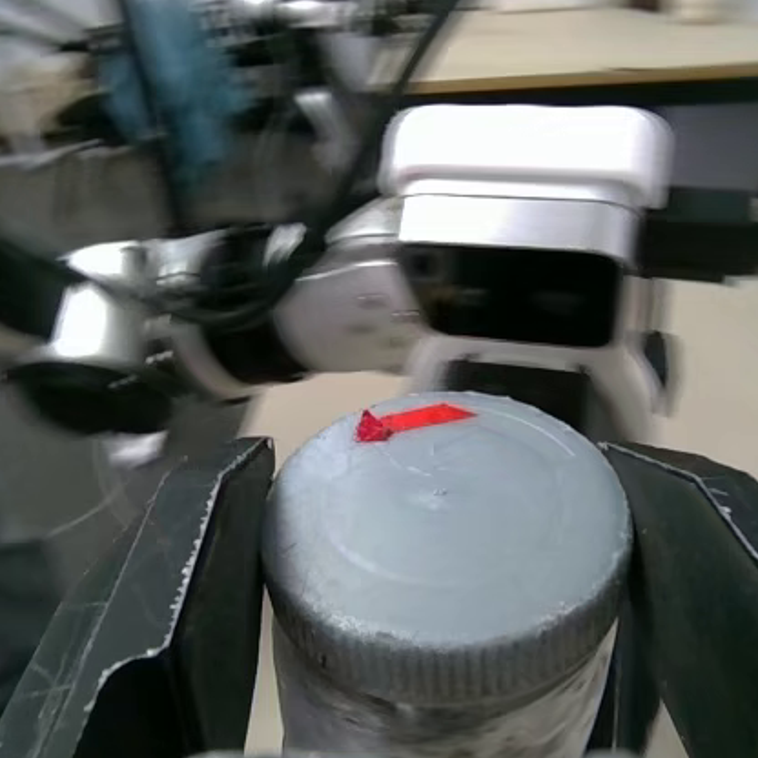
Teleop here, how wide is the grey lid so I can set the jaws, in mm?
42 mm
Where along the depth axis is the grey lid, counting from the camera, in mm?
87 mm
